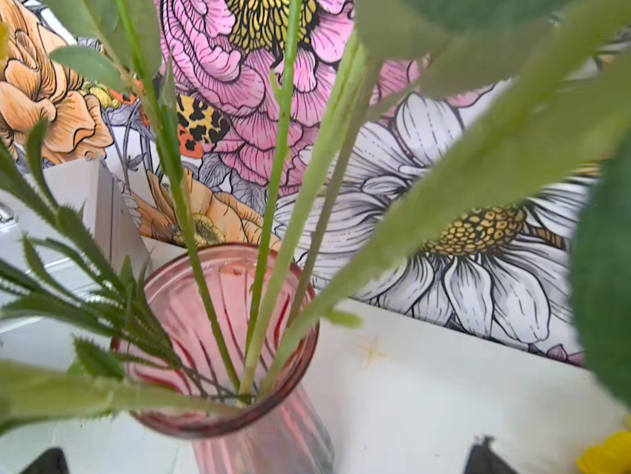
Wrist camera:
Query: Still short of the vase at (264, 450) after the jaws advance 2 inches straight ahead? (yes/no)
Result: Yes
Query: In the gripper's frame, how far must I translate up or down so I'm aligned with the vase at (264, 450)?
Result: Down 4.1 inches
